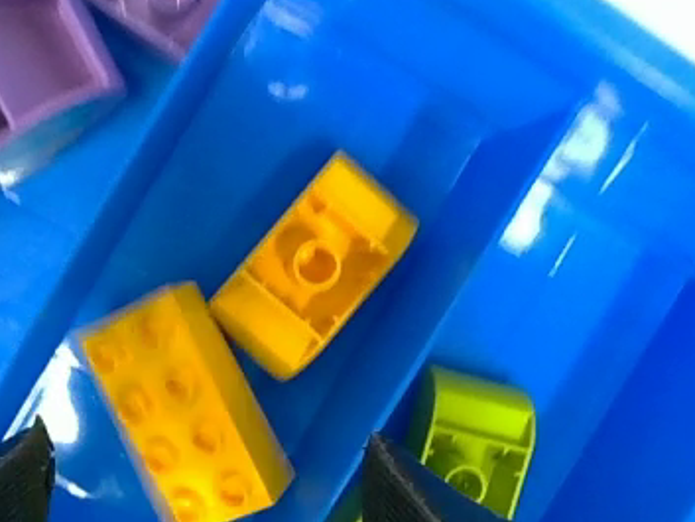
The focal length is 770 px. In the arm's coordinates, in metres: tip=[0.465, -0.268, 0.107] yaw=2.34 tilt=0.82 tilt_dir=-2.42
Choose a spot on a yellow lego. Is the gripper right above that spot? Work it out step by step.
Yellow lego: pixel (203, 446)
Where the gripper would land: (202, 406)
Gap right in the image ≈ 0.000 m
Gap up in the image ≈ -0.011 m
Image right, in the arm's axes = (cos(yaw), sin(yaw)) = (cos(2.34), sin(2.34)) = (-0.696, 0.718)
Image up, in the arm's axes = (-sin(yaw), cos(yaw)) = (-0.718, -0.696)
Move = gap right × image right + gap up × image up = 0.000 × (-0.696, 0.718) + (-0.011) × (-0.718, -0.696) = (0.008, 0.008) m
Goal = tip + move = (0.465, -0.268) + (0.008, 0.008) = (0.473, -0.260) m
Distance to move = √(0.008² + 0.008²) = 0.011 m
Lined up (within 0.02 m)? 0.011 < 0.02, so yes
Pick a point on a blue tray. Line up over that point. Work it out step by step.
Blue tray: pixel (636, 255)
Where the gripper would land: (202, 406)
Gap right in the image ≈ 0.137 m
Gap up in the image ≈ 0.043 m
Image right, in the arm's axes = (cos(yaw), sin(yaw)) = (cos(2.34), sin(2.34)) = (-0.696, 0.718)
Image up, in the arm's axes = (-sin(yaw), cos(yaw)) = (-0.718, -0.696)
Move = gap right × image right + gap up × image up = 0.137 × (-0.696, 0.718) + 0.043 × (-0.718, -0.696) = (-0.126, 0.068) m
Goal = tip + move = (0.465, -0.268) + (-0.126, 0.068) = (0.339, -0.200) m
Distance to move = √((-0.126)² + 0.068²) = 0.143 m
Lined up before the move (within 0.02 m)? 0.143 ≥ 0.02, so no
